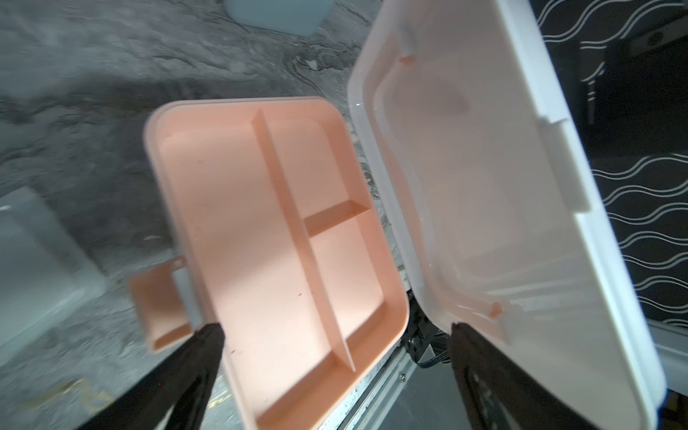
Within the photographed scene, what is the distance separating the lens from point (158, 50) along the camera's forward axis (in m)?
0.271

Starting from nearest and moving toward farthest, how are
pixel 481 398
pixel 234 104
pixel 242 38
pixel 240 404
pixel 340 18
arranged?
pixel 481 398 < pixel 240 404 < pixel 234 104 < pixel 242 38 < pixel 340 18

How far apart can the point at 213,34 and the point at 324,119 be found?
0.214m

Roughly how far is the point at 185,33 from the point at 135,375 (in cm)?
34.3

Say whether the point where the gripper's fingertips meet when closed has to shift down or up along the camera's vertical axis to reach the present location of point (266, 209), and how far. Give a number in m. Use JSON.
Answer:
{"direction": "up", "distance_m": 0.046}

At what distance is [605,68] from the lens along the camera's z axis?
0.393 metres

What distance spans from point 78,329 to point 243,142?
193 millimetres

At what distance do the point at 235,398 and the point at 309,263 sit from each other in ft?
0.294

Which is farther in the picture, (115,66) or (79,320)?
(115,66)

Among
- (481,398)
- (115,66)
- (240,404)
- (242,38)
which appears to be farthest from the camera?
(242,38)

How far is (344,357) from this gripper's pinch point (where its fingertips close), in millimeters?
115

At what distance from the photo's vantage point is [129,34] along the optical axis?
25.7 centimetres

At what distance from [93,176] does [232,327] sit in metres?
0.188

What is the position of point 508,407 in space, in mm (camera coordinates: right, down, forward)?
(47, 53, 66)

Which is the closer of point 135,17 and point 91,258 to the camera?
point 91,258

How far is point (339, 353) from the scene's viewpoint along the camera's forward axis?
19.4 centimetres

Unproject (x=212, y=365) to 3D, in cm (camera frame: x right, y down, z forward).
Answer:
(-4.7, 5.7, 9.0)

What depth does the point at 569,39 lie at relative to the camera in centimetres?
41.3

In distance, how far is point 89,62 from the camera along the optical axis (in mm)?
232

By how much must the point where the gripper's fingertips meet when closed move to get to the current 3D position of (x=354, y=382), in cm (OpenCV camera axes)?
(1.2, 7.4, 8.3)

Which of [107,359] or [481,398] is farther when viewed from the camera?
[107,359]

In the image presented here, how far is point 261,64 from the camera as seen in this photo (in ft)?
1.129

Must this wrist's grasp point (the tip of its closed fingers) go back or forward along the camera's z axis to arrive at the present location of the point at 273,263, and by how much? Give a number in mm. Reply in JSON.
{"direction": "forward", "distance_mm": 93}

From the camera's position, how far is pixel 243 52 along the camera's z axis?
1.089 feet

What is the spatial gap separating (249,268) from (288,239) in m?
0.037

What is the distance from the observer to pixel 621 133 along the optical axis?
1.318ft

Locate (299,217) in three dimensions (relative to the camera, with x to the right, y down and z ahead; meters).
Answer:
(-0.031, 0.010, 0.191)
